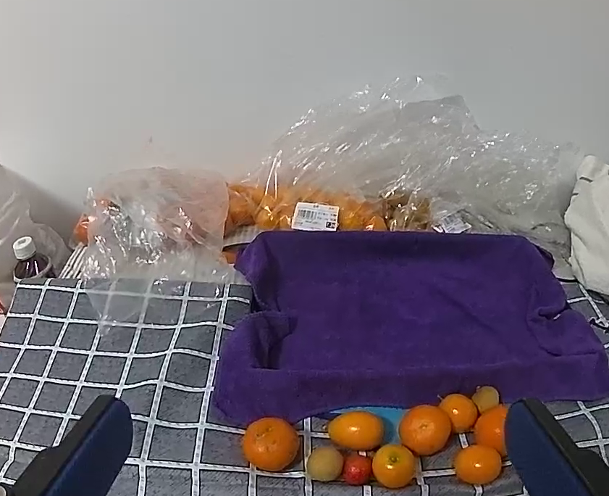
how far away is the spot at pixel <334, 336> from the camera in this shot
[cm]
~42 cm
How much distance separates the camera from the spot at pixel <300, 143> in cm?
~58 cm
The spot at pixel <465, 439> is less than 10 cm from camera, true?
no
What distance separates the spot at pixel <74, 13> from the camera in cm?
~51 cm
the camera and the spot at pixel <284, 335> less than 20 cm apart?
no
